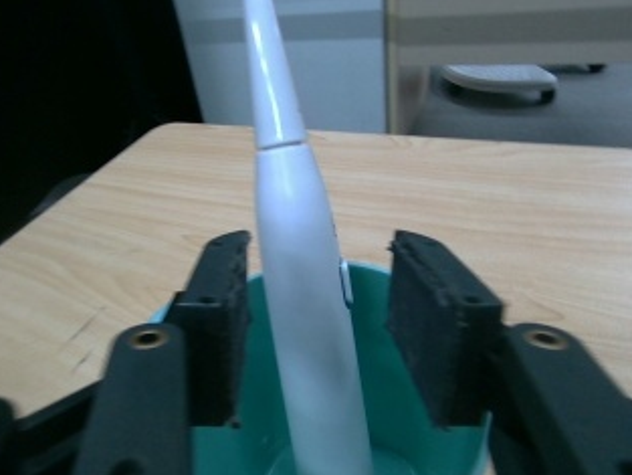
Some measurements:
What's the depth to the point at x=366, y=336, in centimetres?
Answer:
16.2 cm
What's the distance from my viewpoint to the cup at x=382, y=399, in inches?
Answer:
6.9 in
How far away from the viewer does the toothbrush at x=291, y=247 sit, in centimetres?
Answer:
12.0 cm
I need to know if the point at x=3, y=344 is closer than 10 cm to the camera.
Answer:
No
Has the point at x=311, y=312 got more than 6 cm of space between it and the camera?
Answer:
Yes
